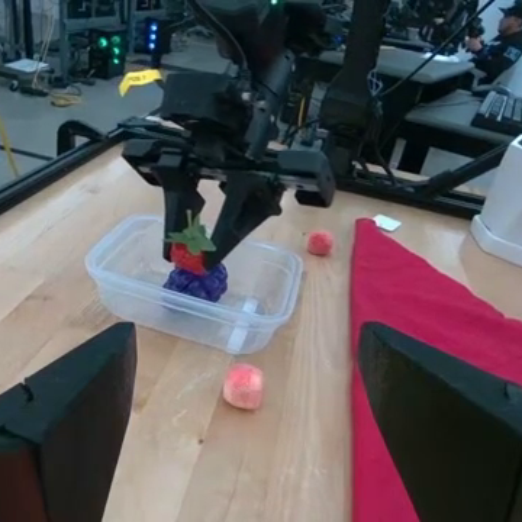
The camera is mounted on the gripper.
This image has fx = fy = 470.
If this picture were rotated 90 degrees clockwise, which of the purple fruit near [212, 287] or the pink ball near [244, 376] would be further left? The pink ball
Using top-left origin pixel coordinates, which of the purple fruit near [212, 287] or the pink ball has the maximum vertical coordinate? The pink ball
